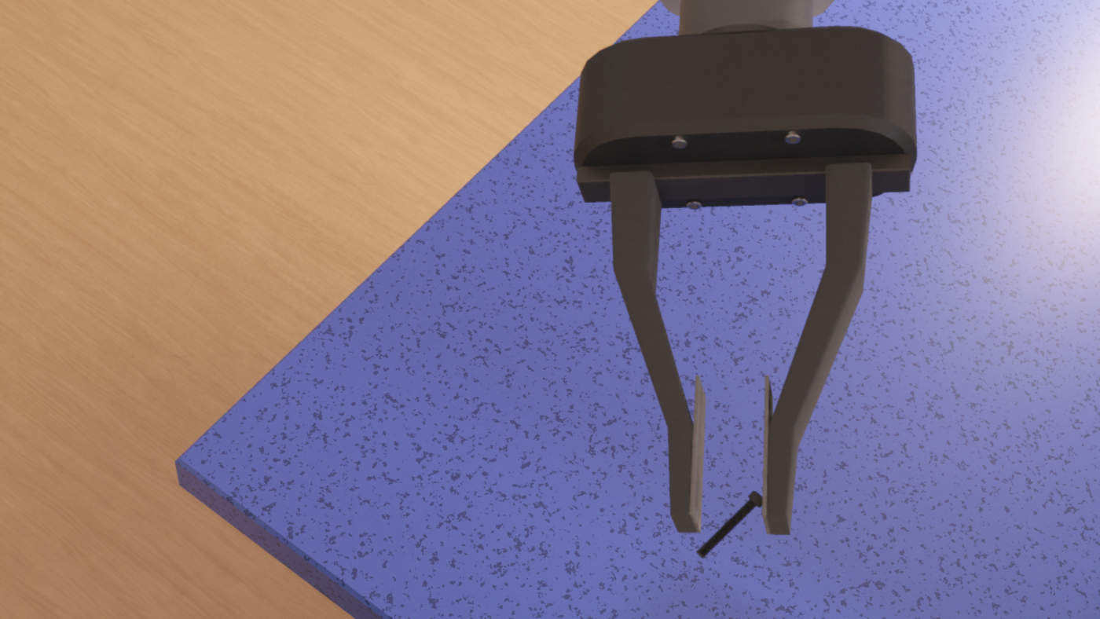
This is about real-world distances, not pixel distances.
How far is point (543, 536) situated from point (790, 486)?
0.331 meters

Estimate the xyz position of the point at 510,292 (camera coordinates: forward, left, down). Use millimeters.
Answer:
(787, 22, -9)

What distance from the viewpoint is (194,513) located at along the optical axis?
61.85 inches

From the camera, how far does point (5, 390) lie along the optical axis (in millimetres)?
1629

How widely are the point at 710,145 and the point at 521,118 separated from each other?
156.5cm

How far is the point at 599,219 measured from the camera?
2.707 ft

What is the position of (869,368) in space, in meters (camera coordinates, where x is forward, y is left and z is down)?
(0.788, -0.179, 0.033)

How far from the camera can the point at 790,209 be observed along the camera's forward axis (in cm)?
84.8

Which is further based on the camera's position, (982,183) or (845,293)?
(982,183)

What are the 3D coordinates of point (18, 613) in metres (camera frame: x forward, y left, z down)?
(1.481, 0.561, 0.321)

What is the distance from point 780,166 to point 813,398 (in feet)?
0.244

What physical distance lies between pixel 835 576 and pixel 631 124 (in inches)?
14.30

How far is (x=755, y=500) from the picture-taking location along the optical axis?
39.0 centimetres

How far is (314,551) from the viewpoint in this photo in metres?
0.683

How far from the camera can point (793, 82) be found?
42.0 cm

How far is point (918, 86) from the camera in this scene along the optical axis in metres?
0.924

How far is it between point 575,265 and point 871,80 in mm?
397

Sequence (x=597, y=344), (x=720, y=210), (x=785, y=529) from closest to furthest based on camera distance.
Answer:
(x=785, y=529), (x=597, y=344), (x=720, y=210)

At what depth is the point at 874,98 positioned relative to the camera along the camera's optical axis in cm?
41.5

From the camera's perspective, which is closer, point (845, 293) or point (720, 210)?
point (845, 293)

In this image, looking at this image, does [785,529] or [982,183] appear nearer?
[785,529]

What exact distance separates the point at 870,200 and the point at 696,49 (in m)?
0.071

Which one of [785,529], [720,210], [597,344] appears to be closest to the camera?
[785,529]
